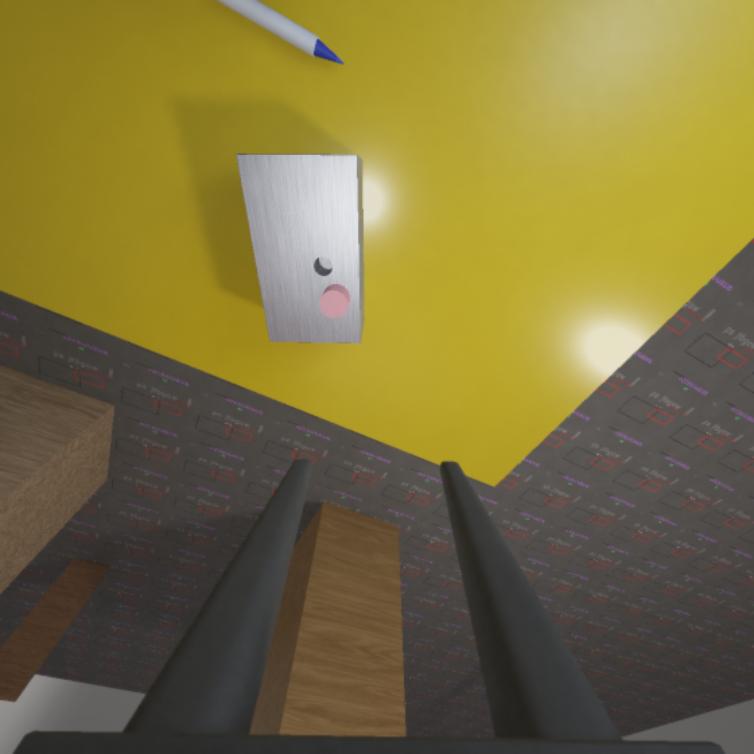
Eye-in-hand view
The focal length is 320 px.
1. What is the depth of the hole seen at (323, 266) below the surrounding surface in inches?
approx. 1 in
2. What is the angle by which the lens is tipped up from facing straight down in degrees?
approx. 31 degrees
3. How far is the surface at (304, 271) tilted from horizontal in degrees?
approx. 0 degrees
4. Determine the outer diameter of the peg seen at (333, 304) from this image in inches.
approx. 1 in
